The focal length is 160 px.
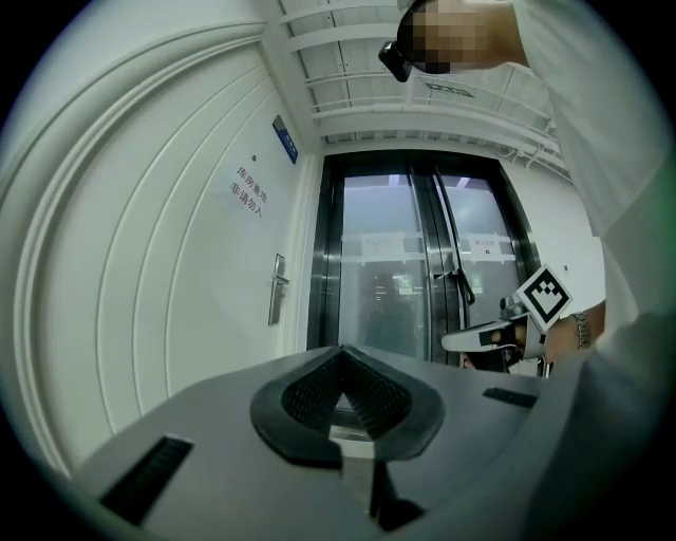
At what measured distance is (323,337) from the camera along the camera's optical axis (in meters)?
1.094

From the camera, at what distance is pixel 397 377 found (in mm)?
65

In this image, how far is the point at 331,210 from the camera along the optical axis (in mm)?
1349

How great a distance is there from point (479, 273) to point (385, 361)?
1389 mm

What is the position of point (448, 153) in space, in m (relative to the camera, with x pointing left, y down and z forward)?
(-1.108, -1.168, 1.205)

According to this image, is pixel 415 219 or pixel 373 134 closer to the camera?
pixel 415 219

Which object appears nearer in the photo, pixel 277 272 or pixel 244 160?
pixel 244 160

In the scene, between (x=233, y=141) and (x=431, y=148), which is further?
(x=431, y=148)

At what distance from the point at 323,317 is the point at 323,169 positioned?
134.2cm

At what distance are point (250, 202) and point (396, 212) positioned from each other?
3.645ft

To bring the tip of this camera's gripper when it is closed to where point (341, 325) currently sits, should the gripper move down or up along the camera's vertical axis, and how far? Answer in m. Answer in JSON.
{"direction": "down", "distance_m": 0.357}

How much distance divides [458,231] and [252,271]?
1.440 m

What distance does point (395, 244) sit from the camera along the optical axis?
1.182m

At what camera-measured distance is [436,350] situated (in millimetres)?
910

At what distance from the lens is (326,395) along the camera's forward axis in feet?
0.263

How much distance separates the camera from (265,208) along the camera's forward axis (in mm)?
637

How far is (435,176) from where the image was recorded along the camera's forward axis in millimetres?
1237

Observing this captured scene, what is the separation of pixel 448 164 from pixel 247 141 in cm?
176.8

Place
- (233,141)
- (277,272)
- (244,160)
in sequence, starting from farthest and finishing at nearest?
(277,272) → (244,160) → (233,141)

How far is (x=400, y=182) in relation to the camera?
4.365 feet

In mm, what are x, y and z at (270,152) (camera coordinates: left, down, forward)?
(321, -557, 626)

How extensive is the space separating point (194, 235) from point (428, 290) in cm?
127.0

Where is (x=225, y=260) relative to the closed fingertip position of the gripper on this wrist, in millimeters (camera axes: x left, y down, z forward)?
(365, -82, 332)

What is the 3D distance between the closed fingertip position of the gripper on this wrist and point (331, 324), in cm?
106.9

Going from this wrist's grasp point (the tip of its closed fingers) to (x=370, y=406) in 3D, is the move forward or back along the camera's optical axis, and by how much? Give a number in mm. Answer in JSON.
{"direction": "back", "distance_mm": 38}

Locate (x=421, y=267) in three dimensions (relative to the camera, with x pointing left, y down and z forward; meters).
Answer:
(-0.616, -0.011, 1.097)

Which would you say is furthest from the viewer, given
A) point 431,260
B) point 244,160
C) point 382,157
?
point 382,157
